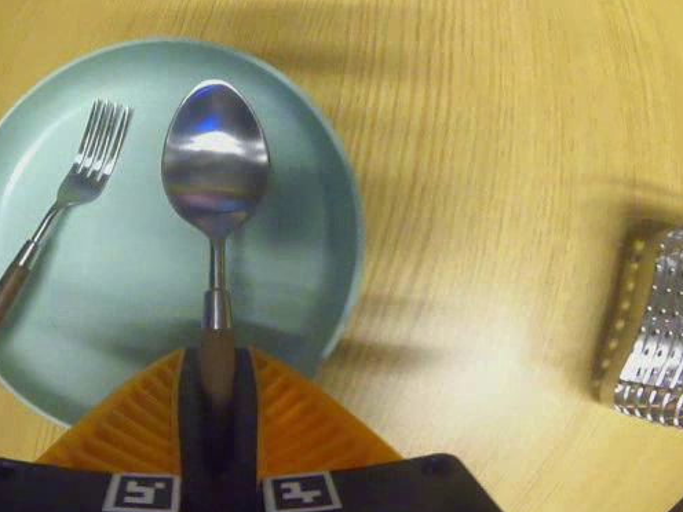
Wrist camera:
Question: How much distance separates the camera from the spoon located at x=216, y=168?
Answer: 0.153 m, roughly.

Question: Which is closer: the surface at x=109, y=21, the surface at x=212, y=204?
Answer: The closer one is the surface at x=212, y=204.

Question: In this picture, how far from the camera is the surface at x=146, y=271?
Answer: Roughly 0.189 m.

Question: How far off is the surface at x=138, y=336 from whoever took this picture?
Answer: Around 0.185 m.

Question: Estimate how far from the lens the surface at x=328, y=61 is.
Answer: Approximately 0.205 m.

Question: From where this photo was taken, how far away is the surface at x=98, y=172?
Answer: That's 0.190 m.

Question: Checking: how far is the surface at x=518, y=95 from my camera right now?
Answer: 0.201 m or so.

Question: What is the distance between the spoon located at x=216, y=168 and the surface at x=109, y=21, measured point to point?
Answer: Somewhere around 0.165 m.

